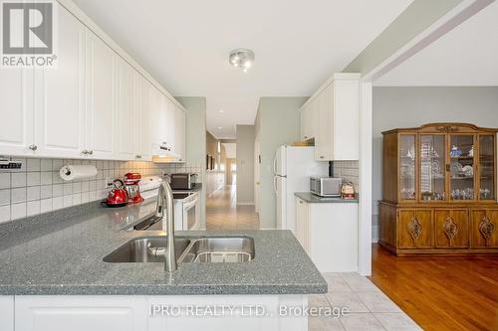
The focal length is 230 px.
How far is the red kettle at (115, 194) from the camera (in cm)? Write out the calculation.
Edge pixels: (115, 179), (115, 207)
Actual size ≈ 28.4 cm
Size in pixels = 207 - 179 = 28 px
Depth = focal length * actual size / size in pixels = 230 * 28.4 / 28 = 233.3 cm
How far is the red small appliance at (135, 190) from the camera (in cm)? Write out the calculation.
Edge pixels: (131, 172), (135, 204)
Actual size ≈ 35.0 cm
Size in pixels = sqrt((135 - 131)^2 + (204 - 172)^2) = 32 px
Depth = focal length * actual size / size in pixels = 230 * 35.0 / 32 = 251.6 cm
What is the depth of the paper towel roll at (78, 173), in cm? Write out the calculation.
Edge pixels: (59, 174), (97, 169)
Actual size ≈ 29.6 cm
Size in pixels = sqrt((97 - 59)^2 + (174 - 169)^2) = 38 px
Depth = focal length * actual size / size in pixels = 230 * 29.6 / 38 = 179.2 cm
